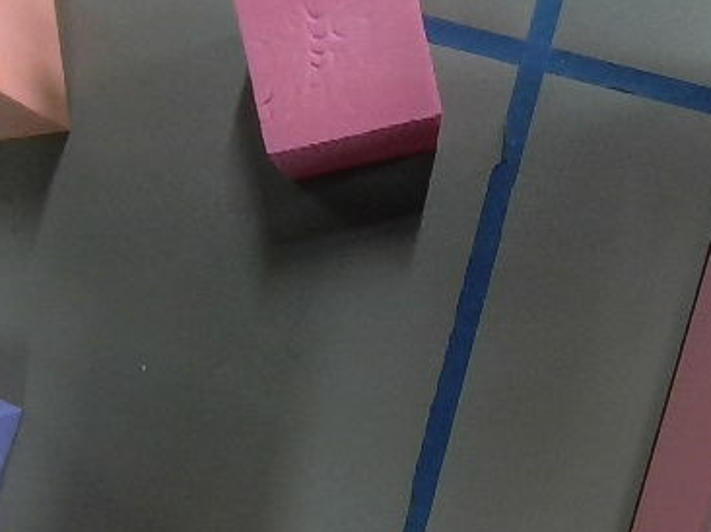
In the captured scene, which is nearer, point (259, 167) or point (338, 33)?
point (338, 33)

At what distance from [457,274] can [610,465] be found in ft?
0.319

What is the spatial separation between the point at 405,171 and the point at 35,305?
155 millimetres

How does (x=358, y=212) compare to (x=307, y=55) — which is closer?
(x=307, y=55)

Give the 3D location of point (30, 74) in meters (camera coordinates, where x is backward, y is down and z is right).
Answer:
(-0.336, -0.068, -0.116)

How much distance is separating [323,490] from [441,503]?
47 millimetres

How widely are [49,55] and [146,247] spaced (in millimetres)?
80

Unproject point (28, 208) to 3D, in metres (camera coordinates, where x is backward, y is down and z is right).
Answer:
(-0.366, -0.022, -0.128)

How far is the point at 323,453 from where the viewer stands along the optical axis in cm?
35.4

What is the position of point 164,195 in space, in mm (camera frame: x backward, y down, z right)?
(-363, -27, -75)

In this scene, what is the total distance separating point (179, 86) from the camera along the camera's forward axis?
36.5 centimetres

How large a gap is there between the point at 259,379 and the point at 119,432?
0.059 metres

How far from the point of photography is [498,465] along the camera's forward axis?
0.349 meters

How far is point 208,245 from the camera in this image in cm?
36.1

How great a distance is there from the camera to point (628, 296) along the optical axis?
349mm

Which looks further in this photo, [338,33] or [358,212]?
[358,212]

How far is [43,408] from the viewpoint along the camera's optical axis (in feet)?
1.187

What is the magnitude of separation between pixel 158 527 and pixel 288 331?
0.308 ft

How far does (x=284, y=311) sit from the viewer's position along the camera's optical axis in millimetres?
358

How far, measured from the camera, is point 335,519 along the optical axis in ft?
1.155

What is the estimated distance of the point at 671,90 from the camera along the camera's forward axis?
0.352 meters
